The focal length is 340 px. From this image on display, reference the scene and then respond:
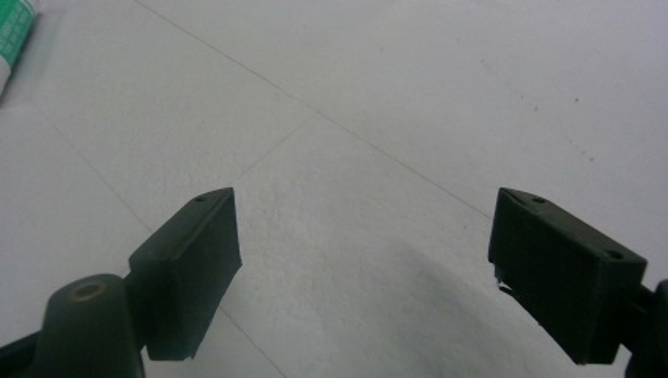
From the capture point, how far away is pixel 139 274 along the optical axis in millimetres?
64

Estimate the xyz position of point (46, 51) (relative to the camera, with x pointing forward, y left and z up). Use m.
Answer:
(0.209, 0.176, 0.085)

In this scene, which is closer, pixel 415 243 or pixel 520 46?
pixel 415 243

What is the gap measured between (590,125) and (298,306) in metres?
0.168

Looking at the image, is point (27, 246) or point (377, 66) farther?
point (377, 66)

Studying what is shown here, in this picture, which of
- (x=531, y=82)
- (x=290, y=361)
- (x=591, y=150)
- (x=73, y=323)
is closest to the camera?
(x=73, y=323)

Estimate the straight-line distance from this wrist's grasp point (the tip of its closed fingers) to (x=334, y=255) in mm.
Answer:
31

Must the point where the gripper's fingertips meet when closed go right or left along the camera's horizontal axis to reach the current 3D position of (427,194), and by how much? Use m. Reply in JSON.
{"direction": "right", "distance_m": 0.033}

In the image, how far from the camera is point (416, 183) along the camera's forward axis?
15.4cm

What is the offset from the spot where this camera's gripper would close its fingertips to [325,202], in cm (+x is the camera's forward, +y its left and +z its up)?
(3.7, 1.2, 0.3)

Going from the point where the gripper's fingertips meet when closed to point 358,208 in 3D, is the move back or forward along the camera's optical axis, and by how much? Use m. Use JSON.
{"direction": "forward", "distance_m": 0.035}

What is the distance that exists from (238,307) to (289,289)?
20mm

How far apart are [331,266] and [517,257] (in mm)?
69

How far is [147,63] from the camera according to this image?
0.655 feet

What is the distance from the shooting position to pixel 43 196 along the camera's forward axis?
0.153m

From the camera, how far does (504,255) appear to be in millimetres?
90

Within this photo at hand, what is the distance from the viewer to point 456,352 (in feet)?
0.390

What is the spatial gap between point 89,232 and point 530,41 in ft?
0.835

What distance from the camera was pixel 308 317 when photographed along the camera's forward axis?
0.125 meters

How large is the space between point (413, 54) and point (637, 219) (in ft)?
0.446

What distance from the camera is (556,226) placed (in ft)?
0.243

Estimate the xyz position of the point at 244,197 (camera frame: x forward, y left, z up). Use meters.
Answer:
(0.151, 0.039, -0.003)

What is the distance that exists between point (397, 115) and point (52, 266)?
0.165 meters

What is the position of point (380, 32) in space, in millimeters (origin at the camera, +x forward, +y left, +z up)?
(211, -30, 98)

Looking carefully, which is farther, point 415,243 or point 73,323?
point 415,243

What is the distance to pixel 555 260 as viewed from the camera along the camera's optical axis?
7.4cm

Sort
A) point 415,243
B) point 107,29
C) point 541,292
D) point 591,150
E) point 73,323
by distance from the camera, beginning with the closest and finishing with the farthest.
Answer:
1. point 73,323
2. point 541,292
3. point 415,243
4. point 591,150
5. point 107,29
